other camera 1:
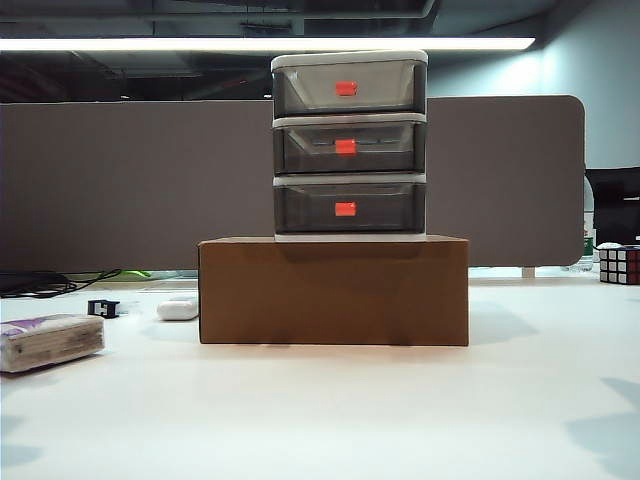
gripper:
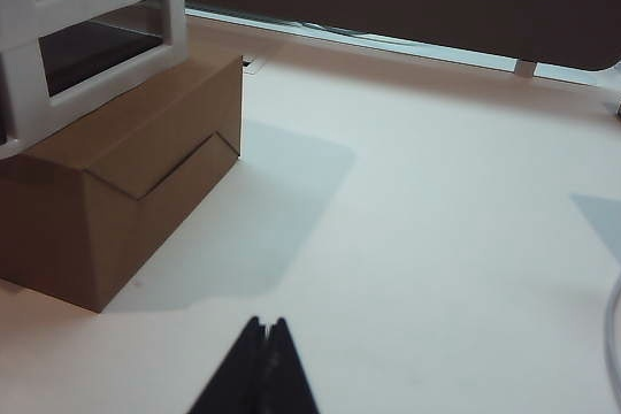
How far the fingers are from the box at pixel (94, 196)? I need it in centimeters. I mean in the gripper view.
18.1 centimeters
